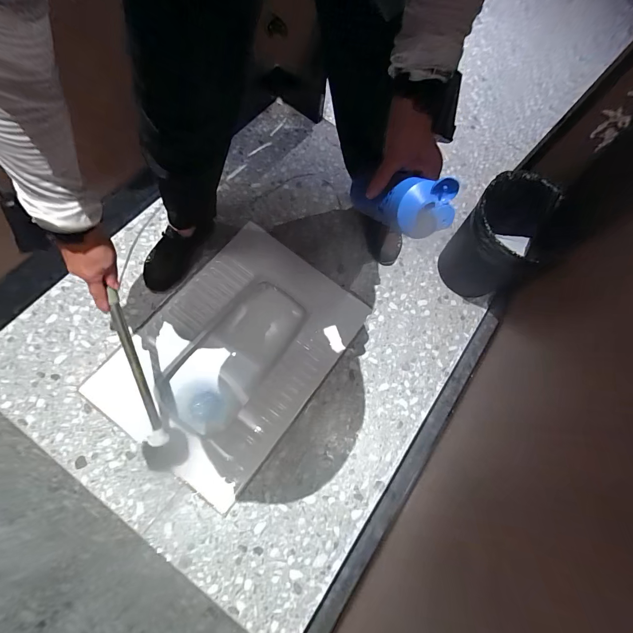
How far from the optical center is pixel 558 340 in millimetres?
517

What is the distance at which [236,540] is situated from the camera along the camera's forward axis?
656 mm

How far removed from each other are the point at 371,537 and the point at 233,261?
2.341 feet

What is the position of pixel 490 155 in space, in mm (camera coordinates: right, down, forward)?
(651, -603, 1198)

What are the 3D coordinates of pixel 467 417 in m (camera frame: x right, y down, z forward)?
(0.280, 0.188, 0.592)

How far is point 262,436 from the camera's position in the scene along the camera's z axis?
0.732 metres

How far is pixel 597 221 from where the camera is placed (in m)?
0.625

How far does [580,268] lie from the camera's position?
600 mm

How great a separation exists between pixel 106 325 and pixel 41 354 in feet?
0.475

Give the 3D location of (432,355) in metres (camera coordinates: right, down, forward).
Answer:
(0.296, 0.099, 0.815)

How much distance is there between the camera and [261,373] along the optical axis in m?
0.792

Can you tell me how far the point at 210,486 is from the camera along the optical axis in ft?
2.246

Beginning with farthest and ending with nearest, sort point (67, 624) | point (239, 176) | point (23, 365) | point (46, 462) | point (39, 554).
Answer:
point (239, 176), point (23, 365), point (46, 462), point (39, 554), point (67, 624)

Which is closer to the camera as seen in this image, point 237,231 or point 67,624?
point 67,624

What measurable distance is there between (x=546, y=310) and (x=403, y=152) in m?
0.445

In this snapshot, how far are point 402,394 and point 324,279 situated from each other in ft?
1.161

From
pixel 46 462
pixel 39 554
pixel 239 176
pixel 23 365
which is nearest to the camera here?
pixel 39 554

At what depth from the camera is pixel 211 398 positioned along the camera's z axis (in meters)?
0.898

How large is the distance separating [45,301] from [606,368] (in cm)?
106.1

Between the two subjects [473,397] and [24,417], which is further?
[24,417]

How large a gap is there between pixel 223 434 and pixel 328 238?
57.8cm

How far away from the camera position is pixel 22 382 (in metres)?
0.705

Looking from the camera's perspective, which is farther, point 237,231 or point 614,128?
point 237,231
